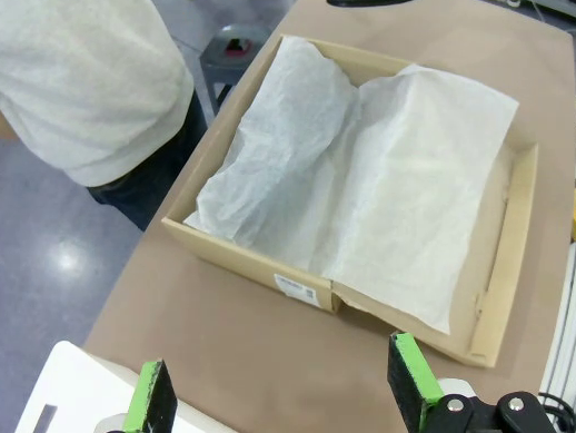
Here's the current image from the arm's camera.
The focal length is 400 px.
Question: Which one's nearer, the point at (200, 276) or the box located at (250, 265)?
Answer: box located at (250, 265)

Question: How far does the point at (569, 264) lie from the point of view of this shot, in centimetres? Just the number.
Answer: 59

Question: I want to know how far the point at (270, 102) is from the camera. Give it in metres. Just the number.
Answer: 0.51

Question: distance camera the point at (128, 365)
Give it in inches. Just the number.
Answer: 20

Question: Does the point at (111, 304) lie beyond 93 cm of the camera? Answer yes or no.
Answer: No

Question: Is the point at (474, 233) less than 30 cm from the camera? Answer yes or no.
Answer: No

